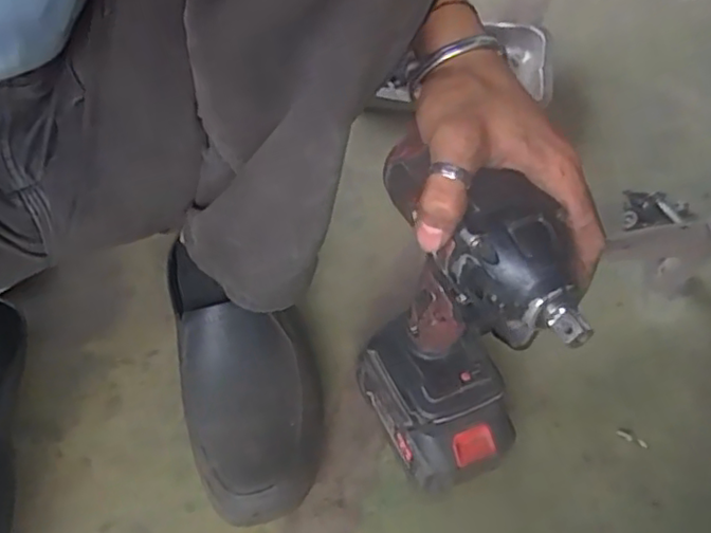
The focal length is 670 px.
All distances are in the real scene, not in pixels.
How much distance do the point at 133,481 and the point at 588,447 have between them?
34.1 cm

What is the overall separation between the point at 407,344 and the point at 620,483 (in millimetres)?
194

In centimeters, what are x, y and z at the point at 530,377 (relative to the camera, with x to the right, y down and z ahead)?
(14.2, 9.0, 55.1)

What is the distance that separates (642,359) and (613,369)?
34mm

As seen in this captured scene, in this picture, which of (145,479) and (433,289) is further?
(145,479)

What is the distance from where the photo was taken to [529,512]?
0.49 metres

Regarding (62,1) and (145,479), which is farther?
(145,479)

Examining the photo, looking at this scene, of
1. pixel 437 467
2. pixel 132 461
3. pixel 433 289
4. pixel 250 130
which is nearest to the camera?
pixel 250 130

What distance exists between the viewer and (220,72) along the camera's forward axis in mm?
311

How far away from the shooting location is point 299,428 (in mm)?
479

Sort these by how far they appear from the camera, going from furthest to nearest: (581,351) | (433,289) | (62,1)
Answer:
(581,351) > (433,289) > (62,1)

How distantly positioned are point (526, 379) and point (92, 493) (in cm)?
34.3

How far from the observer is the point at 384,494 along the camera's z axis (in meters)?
0.49

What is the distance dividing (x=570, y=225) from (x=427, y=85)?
103mm

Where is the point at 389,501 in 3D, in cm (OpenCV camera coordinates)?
(2.5, 16.9, 48.3)

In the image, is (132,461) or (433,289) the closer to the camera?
(433,289)

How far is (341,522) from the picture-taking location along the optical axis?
47.2cm

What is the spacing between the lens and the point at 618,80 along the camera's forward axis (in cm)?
92.3

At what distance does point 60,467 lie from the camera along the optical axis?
488 millimetres

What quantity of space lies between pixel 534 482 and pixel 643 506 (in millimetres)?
76

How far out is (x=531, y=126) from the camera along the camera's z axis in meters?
0.34

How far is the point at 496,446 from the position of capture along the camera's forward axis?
1.509ft

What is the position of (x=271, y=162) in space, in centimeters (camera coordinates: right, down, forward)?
(-4.4, -5.5, 35.3)
